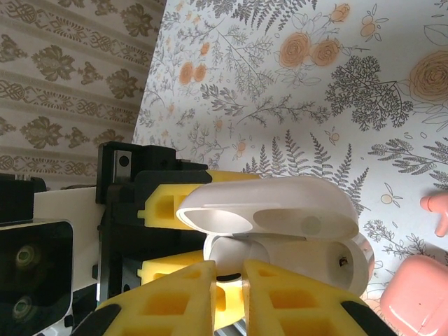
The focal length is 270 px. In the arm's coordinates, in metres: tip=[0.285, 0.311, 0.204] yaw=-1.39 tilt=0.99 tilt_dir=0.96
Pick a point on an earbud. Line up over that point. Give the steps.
Earbud: pixel (228, 252)
Going straight down, the gripper lands at: (235, 270)
Error right in the picture ~ -0.003 m
Error up in the picture ~ 0.007 m
Picture right, in the arm's axes = (cos(yaw), sin(yaw)) = (cos(-1.39), sin(-1.39)) = (0.180, -0.984)
Picture up, in the arm's axes = (-sin(yaw), cos(yaw)) = (0.984, 0.180)
Move = error right * picture right + error up * picture up = -0.003 * (0.180, -0.984) + 0.007 * (0.984, 0.180) = (0.006, 0.004) m
Goal = tip + move = (0.285, 0.311) + (0.006, 0.004) = (0.291, 0.315) m
Distance to move = sqrt(0.006**2 + 0.004**2) = 0.007 m
Lined up to begin with (within 0.02 m)? 0.007 < 0.02, so yes
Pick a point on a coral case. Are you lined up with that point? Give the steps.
Coral case: pixel (416, 294)
Going straight down, the gripper lands at: (235, 270)
Error right in the picture ~ 0.013 m
Error up in the picture ~ -0.037 m
Picture right, in the arm's axes = (cos(yaw), sin(yaw)) = (cos(-1.39), sin(-1.39)) = (0.180, -0.984)
Picture up, in the arm's axes = (-sin(yaw), cos(yaw)) = (0.984, 0.180)
Move = error right * picture right + error up * picture up = 0.013 * (0.180, -0.984) + (-0.037) * (0.984, 0.180) = (-0.034, -0.019) m
Goal = tip + move = (0.285, 0.311) + (-0.034, -0.019) = (0.251, 0.292) m
Distance to move = sqrt((-0.034)**2 + (-0.019)**2) = 0.039 m
Lined up (within 0.02 m)? 0.039 >= 0.02, so no
